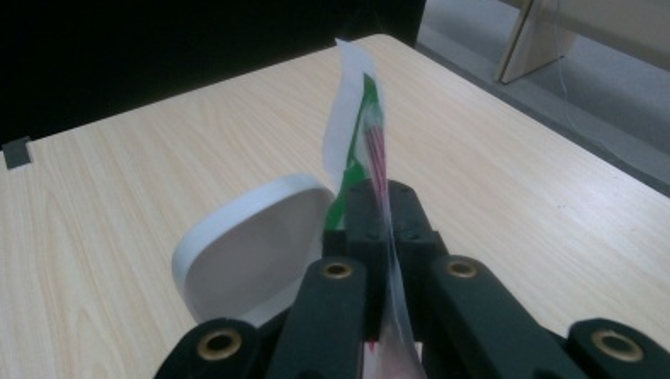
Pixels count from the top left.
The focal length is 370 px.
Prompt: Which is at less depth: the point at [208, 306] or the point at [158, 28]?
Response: the point at [208, 306]

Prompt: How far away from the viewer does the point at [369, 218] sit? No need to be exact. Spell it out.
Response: four inches

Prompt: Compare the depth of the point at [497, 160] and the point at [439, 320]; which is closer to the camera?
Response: the point at [439, 320]

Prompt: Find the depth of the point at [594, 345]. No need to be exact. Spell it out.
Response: two inches

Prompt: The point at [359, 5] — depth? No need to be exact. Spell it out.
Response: forty-three inches

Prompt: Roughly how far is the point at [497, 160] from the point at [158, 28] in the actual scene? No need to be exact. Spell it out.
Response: twenty-seven inches

